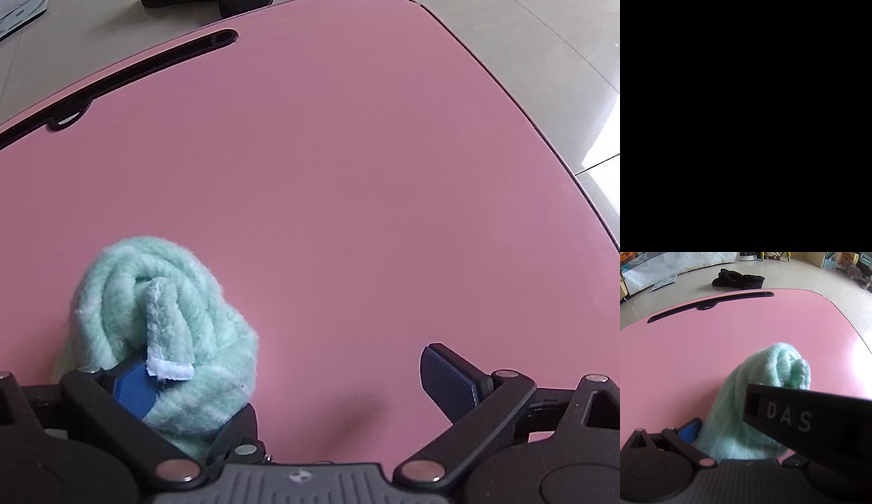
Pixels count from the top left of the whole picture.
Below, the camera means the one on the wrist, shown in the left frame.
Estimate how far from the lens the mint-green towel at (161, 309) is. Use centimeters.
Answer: around 11.1 centimeters
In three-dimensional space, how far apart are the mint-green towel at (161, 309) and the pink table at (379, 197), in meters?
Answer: around 0.132 meters
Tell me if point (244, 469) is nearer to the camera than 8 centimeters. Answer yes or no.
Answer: yes
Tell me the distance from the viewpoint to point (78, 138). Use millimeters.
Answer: around 262 millimeters
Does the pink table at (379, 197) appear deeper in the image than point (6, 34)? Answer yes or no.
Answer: no
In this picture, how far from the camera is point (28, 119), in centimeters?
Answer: around 28.5 centimeters
